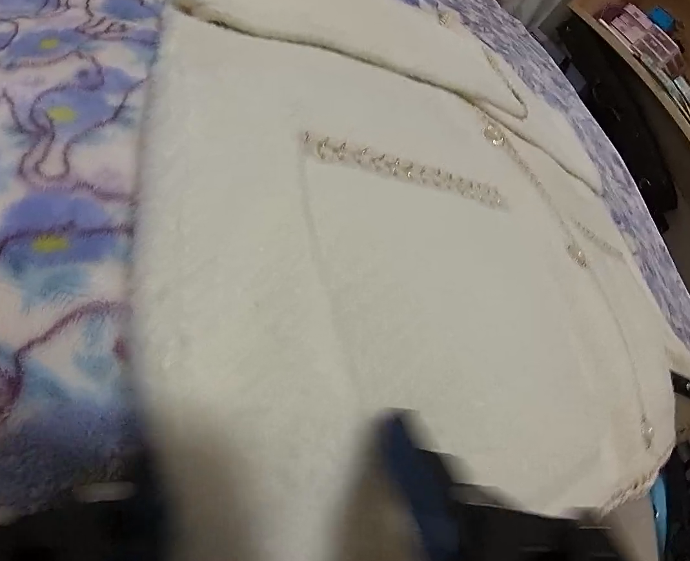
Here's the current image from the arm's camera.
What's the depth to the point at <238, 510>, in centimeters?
~9 cm
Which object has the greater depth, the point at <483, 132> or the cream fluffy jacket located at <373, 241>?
The point at <483, 132>
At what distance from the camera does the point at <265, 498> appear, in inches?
~4 in
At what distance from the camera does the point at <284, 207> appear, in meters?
~0.16 m
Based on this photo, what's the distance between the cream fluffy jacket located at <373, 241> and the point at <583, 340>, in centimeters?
~16 cm
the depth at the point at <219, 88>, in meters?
~0.18 m
